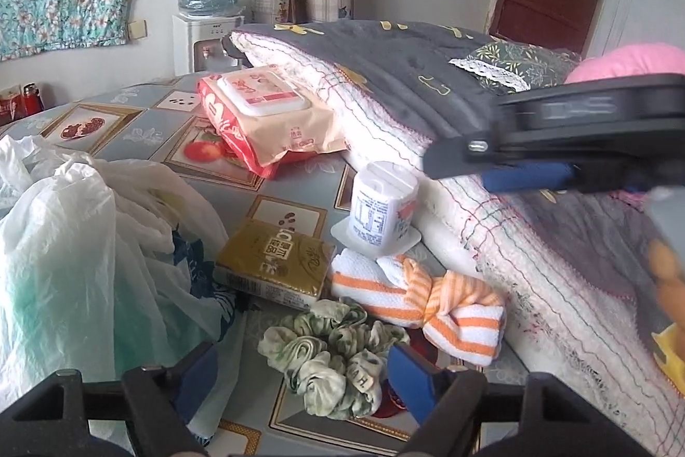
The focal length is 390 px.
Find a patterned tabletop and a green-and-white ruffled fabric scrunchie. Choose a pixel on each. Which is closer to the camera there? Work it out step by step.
Patterned tabletop: pixel (294, 208), depth ≈ 35.7 cm
Green-and-white ruffled fabric scrunchie: pixel (334, 362), depth ≈ 22.1 cm
Depths: 22.1 < 35.7
Answer: green-and-white ruffled fabric scrunchie
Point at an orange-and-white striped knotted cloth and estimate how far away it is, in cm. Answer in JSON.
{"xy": [424, 302], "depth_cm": 25.1}
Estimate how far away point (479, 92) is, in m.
0.54
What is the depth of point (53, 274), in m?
0.15
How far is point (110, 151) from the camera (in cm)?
41.3
